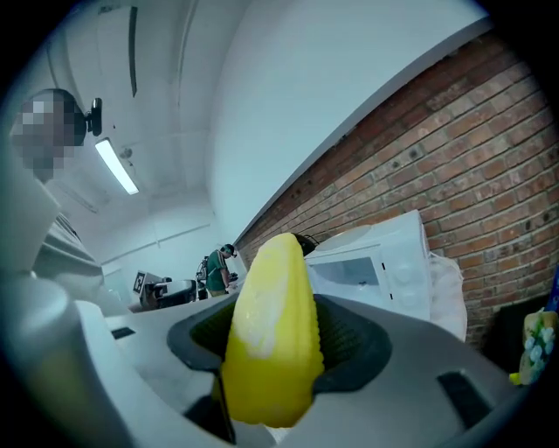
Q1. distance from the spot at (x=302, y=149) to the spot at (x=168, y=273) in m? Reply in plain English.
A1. Just about 3.102 m.

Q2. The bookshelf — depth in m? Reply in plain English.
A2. This image doesn't seem to have a bookshelf in it.

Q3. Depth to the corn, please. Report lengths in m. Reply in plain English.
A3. 0.060 m or so.

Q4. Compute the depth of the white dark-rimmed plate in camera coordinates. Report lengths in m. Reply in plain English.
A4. I can't answer that: there isn't a white dark-rimmed plate in the photo.

